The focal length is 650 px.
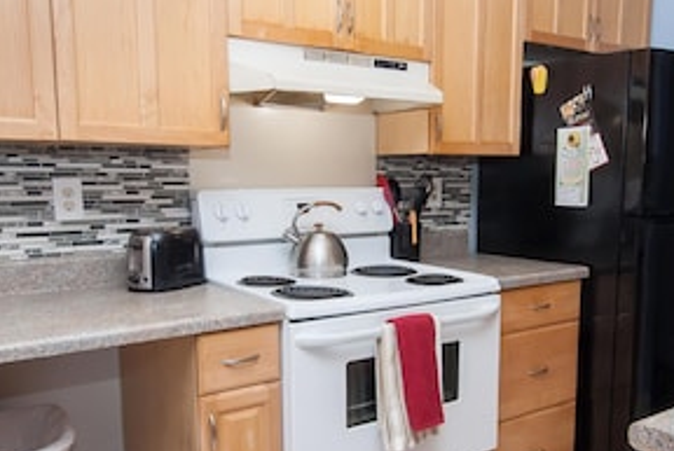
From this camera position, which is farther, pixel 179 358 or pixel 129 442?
pixel 129 442

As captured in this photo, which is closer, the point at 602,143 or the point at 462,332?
the point at 462,332

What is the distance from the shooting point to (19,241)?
1864mm

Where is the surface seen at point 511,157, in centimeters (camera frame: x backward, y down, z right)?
(-262, -27, 70)

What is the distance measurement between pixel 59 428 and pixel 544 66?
2063 mm

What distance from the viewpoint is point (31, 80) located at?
1.61 metres

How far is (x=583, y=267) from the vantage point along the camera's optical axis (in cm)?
235

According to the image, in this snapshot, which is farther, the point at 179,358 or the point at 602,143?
the point at 602,143

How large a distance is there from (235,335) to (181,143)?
23.0 inches

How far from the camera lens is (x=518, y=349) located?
220cm

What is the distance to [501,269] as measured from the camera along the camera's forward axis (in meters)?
2.32

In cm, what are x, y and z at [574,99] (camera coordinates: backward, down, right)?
(-238, -45, 86)

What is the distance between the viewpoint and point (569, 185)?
2.40m

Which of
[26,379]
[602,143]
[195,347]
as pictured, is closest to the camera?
[195,347]

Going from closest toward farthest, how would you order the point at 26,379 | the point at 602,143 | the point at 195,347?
1. the point at 195,347
2. the point at 26,379
3. the point at 602,143

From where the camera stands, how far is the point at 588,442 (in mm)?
2401

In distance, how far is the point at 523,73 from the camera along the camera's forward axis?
8.33 feet

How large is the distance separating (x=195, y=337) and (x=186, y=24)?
2.85 feet

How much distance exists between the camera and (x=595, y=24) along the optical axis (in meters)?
2.76

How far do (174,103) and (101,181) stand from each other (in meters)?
0.38

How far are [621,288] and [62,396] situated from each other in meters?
1.89

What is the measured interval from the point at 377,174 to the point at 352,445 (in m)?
1.13

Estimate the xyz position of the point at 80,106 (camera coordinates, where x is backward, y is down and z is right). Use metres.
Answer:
(-1.67, -0.30, -0.65)
